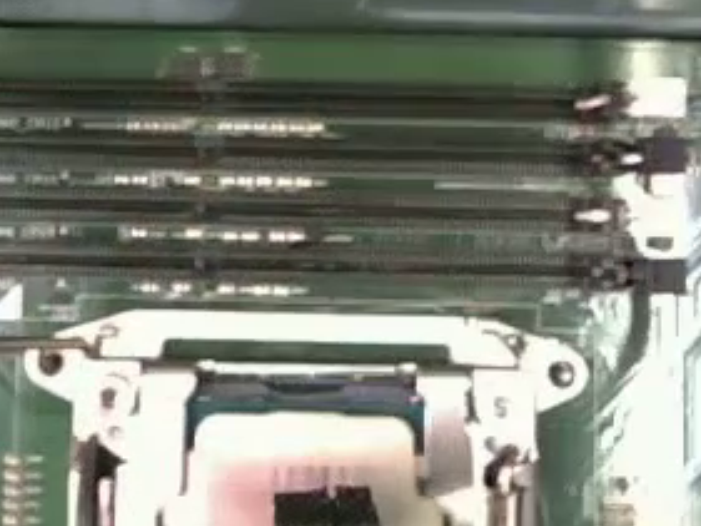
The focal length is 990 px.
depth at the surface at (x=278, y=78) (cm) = 18.3
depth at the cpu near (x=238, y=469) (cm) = 17.8
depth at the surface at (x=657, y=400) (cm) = 19.1
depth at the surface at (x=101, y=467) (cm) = 18.1
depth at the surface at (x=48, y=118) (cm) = 18.0
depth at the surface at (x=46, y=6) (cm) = 17.5
